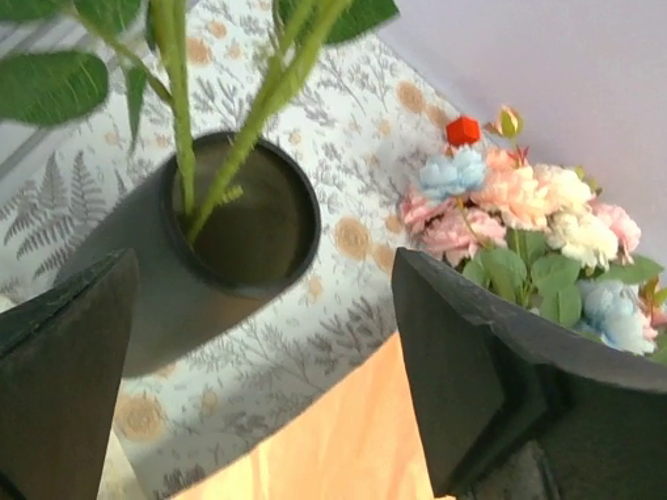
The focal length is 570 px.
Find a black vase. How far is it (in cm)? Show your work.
Location: (212, 280)
Endpoints: (147, 179), (244, 318)
Apparent span = √((244 - 147)² + (318 - 179)²) = 169 px
Real span ≈ 6.8 cm
Depth = focal length × real span / apparent span = 570 × 6.8 / 169 = 22.9 cm
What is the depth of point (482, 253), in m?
0.498
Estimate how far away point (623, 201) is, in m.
0.676
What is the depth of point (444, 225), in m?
0.514
